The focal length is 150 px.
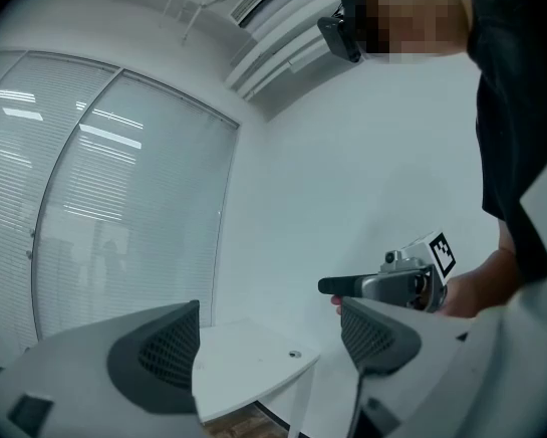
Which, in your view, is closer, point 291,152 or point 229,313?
point 229,313

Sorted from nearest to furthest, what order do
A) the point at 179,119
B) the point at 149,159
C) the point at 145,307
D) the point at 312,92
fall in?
the point at 145,307 < the point at 149,159 < the point at 179,119 < the point at 312,92

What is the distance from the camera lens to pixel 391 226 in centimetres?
53.2

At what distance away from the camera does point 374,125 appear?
2.209 ft

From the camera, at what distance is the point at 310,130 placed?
101.1 cm

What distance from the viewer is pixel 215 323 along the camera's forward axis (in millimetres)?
818

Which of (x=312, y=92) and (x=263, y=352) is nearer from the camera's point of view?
(x=263, y=352)

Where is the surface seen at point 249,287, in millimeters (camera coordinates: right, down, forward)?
(-177, 508, 1045)

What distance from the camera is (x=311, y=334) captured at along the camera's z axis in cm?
63.6

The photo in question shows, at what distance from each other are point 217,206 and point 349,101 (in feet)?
3.82

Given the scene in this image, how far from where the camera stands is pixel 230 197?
1065 mm

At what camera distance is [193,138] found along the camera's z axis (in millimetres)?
938

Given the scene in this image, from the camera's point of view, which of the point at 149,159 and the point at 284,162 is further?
the point at 284,162

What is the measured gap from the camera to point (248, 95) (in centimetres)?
128.2

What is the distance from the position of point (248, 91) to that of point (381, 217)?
5.189 feet

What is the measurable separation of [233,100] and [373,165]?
1339mm

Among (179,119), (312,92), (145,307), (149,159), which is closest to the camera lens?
(145,307)

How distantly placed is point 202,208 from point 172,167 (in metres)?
0.33

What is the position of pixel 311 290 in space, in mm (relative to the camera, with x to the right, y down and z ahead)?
(196, 366, 715)

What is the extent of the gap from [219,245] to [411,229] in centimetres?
102.7

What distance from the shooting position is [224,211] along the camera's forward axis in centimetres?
102.2

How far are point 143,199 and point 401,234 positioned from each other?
4.121 ft

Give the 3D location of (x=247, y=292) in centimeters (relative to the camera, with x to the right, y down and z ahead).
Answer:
(-19.1, 54.1, 102.7)
